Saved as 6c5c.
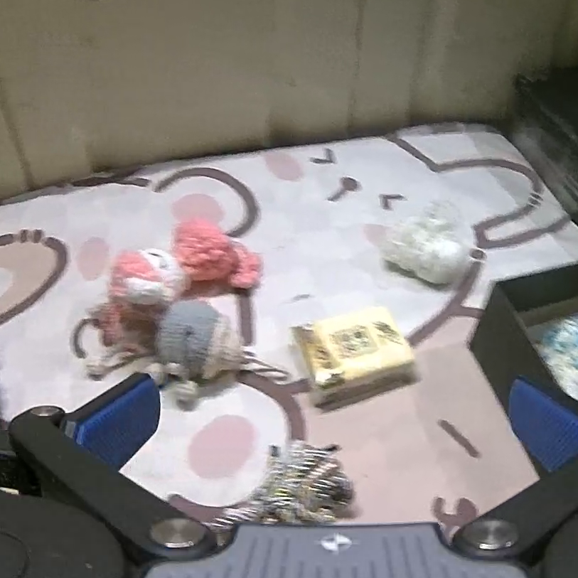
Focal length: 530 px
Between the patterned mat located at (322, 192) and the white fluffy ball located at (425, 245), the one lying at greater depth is the patterned mat.
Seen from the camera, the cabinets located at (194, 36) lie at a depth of 440 millimeters.
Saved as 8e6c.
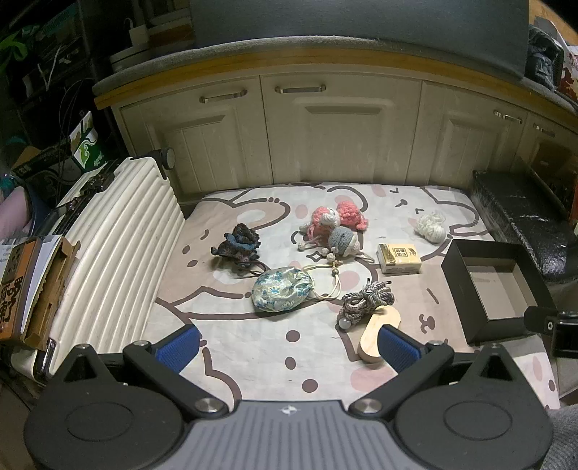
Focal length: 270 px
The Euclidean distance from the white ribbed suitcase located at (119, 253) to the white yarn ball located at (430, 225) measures 588 millimeters.
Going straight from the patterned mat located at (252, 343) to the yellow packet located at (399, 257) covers 292 millimeters.
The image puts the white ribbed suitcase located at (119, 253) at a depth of 388 millimeters.
